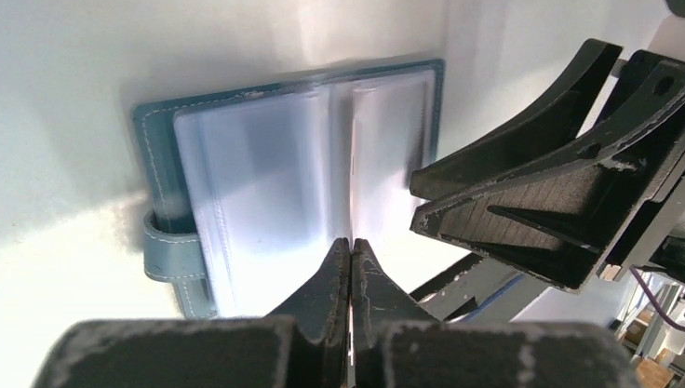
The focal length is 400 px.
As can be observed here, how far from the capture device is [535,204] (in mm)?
180

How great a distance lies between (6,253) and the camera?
0.448 feet

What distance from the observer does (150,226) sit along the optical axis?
152 mm

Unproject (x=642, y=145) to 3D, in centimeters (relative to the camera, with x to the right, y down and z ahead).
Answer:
(12.0, -1.9, 15.5)

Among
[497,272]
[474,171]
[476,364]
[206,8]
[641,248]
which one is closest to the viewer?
[476,364]

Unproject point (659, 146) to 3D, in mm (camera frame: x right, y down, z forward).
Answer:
(123, -18, 150)

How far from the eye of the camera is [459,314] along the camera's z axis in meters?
0.352

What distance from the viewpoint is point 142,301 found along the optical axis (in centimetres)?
17.2

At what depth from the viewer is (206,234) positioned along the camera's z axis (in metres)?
0.161

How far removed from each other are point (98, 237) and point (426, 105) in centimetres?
16.6

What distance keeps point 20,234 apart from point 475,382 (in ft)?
0.524

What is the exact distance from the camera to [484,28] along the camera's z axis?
0.237 metres

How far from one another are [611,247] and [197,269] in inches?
6.95

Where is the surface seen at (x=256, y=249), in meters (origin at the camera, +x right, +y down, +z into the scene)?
(-0.039, 0.025, 0.181)

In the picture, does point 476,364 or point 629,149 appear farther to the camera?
point 629,149

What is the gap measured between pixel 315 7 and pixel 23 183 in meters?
0.125

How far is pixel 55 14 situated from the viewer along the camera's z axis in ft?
0.399

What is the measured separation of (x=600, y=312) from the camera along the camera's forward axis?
69.1cm

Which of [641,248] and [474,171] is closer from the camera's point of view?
[641,248]

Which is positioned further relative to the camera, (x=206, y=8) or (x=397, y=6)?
(x=397, y=6)

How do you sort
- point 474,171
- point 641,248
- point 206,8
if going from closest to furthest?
point 206,8, point 641,248, point 474,171

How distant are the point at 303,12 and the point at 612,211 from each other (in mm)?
157
